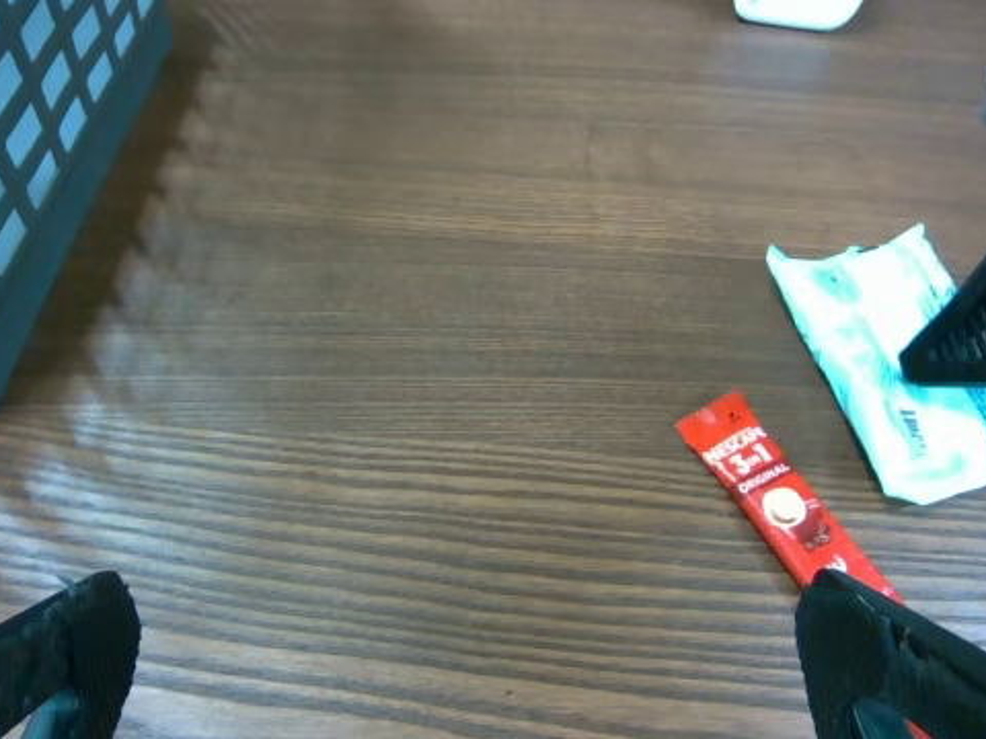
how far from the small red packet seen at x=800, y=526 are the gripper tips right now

21.7 centimetres

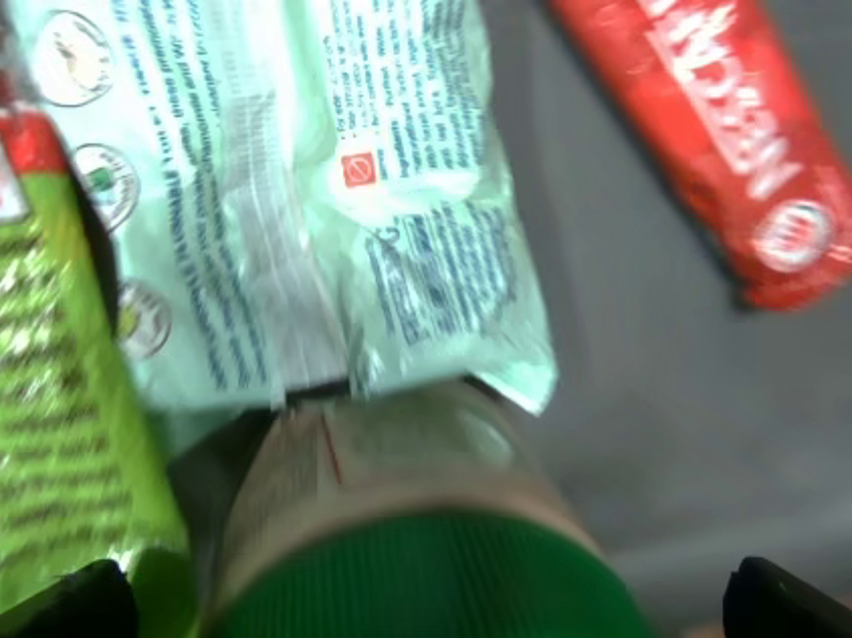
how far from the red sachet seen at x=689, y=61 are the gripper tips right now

10.7 centimetres

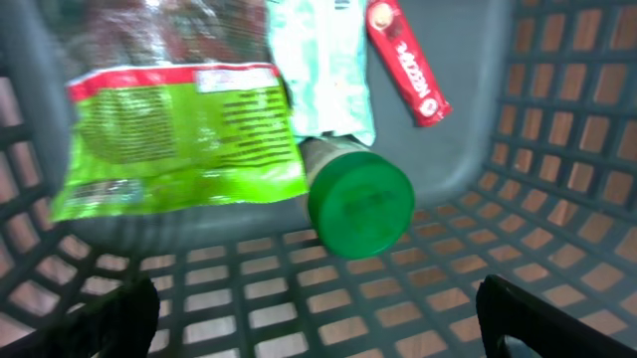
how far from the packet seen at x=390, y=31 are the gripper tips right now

21.5 centimetres

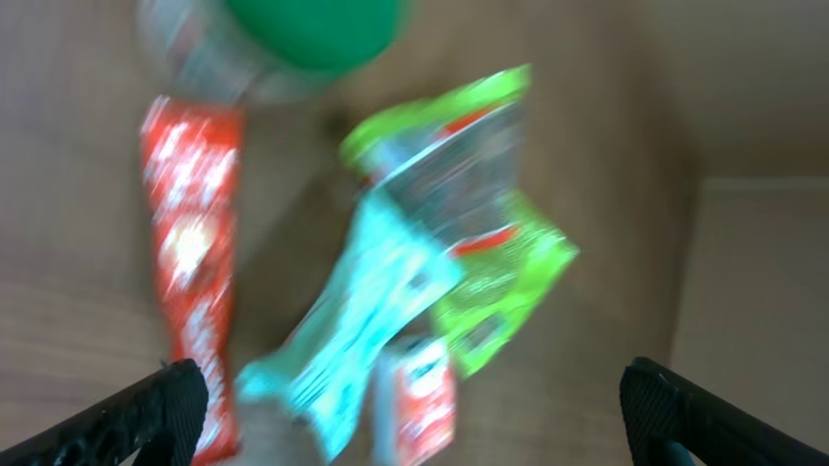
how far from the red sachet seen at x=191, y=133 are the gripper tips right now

15.5 centimetres

